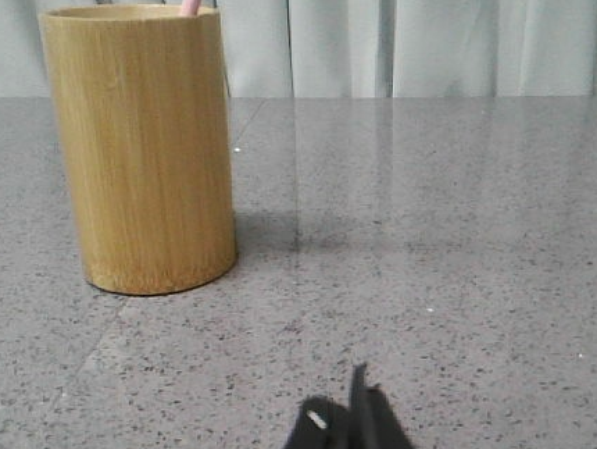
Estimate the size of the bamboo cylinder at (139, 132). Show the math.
Physical size ≈ 15.0 cm
Opposite edges: (128, 4), (154, 294)
Size in pixels = √((154 − 128)² + (294 − 4)²) = 291 px
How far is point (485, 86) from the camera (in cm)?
73.5
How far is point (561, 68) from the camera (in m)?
0.716
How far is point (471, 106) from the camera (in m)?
0.706
